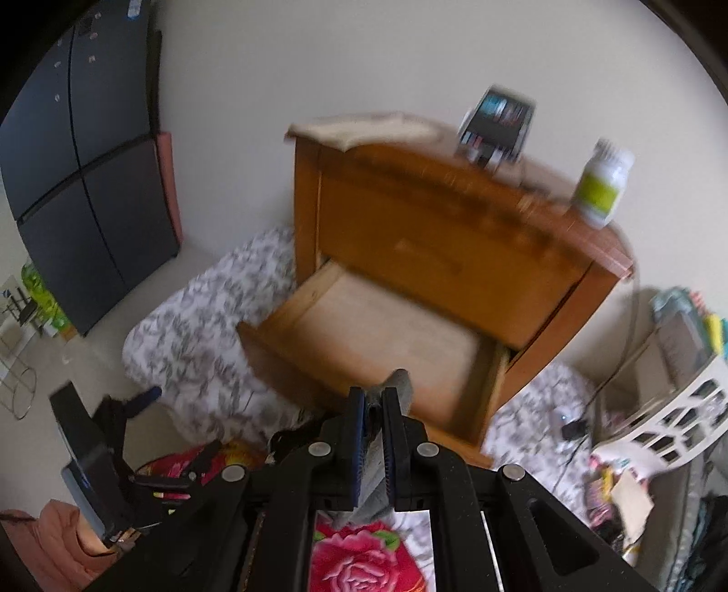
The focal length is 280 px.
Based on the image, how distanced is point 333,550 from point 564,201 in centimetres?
52.4

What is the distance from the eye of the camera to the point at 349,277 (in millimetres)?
586

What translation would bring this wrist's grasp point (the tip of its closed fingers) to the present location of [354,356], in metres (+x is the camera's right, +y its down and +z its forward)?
(-0.026, 0.023, 0.335)

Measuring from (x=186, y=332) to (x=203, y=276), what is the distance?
8.94 inches

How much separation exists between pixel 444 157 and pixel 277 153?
0.809 meters

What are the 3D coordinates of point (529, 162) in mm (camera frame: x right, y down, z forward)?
(321, -317, 424)

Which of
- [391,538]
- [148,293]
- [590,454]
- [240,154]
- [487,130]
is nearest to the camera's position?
[487,130]

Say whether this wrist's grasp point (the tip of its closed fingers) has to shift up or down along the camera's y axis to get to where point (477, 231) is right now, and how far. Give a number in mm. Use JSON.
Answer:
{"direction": "up", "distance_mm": 147}

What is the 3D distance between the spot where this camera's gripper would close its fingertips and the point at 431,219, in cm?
27.7

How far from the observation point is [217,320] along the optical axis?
67.7 centimetres

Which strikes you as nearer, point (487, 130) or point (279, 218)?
point (487, 130)

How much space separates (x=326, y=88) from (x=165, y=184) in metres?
1.217

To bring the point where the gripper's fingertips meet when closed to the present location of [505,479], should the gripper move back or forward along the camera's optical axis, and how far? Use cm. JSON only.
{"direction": "back", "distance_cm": 6.9}

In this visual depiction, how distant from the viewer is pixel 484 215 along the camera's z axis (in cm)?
29.5

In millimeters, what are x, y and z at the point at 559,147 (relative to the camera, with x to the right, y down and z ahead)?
(431, -392, 430)

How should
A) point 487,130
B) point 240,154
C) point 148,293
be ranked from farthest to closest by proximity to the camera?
point 148,293 > point 240,154 > point 487,130

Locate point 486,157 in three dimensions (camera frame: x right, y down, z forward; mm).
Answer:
(133, -185, 258)

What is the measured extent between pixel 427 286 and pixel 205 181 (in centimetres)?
131.6

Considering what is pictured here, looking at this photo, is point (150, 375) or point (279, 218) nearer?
point (150, 375)

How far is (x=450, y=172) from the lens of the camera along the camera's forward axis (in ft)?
0.846

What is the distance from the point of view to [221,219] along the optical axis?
4.043 ft

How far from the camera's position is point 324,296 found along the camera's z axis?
1.785 ft

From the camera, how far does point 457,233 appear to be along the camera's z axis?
33.1 cm

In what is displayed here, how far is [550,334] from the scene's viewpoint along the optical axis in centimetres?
33.4

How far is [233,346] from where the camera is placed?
635 mm

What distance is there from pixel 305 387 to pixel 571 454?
698 mm
